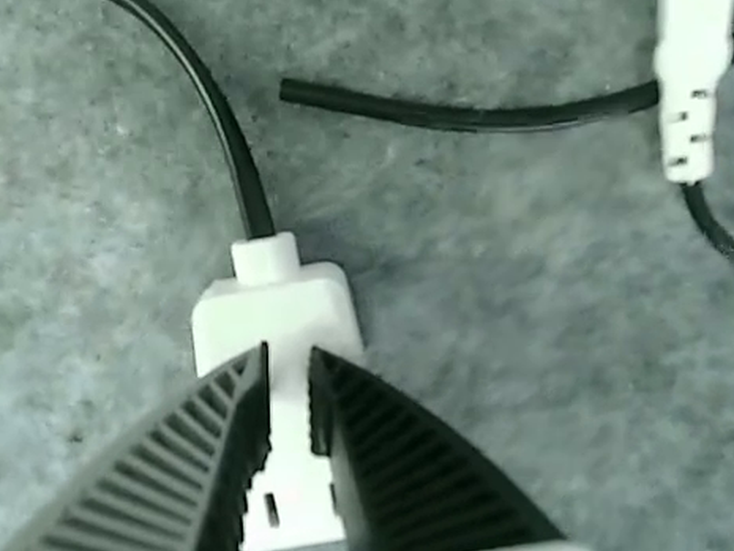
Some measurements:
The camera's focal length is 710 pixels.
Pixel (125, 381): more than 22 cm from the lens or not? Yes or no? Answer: No
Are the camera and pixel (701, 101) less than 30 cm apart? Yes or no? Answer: Yes
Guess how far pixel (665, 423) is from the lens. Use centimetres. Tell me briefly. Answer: Depth: 13.4 cm.
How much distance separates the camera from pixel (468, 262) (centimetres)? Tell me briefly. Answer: Roughly 12.5 cm from the viewpoint.
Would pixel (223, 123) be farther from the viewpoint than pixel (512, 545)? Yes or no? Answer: Yes
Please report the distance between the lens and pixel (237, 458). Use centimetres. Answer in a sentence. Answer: I'd say 9.8 cm.
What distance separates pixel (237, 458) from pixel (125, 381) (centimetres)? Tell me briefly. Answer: ~4.3 cm
